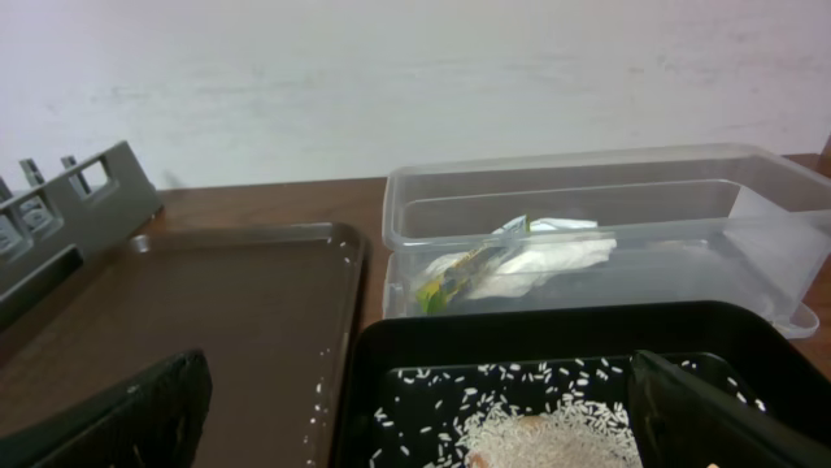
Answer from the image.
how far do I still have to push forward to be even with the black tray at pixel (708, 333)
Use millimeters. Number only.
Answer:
161
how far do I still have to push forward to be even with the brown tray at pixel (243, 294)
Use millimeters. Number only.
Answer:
262
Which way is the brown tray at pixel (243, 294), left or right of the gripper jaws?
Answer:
left
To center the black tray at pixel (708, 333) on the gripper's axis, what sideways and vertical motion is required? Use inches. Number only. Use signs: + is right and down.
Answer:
[8.0, 4.4]
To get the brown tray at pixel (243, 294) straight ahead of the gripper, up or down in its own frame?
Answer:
down
